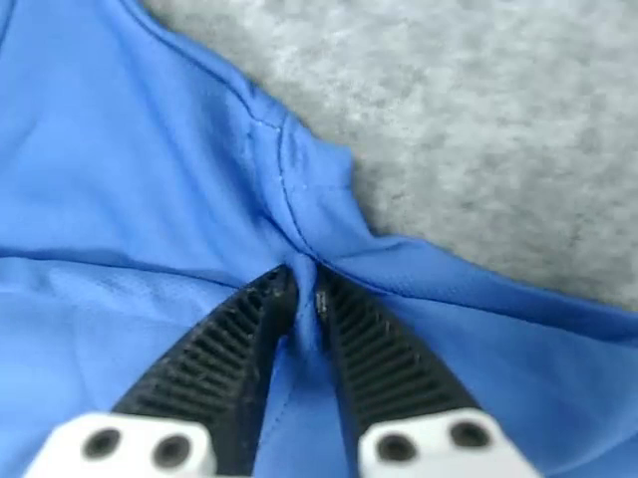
Question: How far does the spot at pixel 525,380 lie from the point of view of this shot? Answer in centimetres.
Answer: 12.4

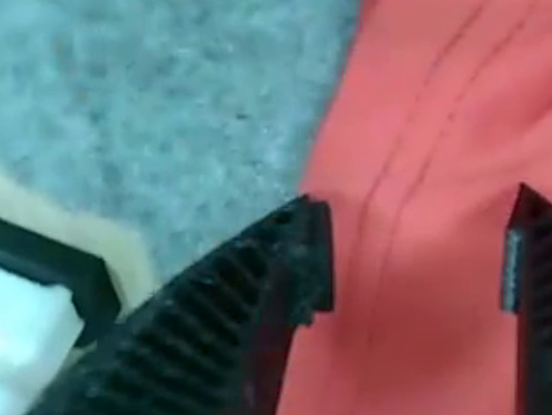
Question: How far does the spot at pixel 146,96 lie from the point of view of this shot? Answer in centimetres.
Answer: 12.7

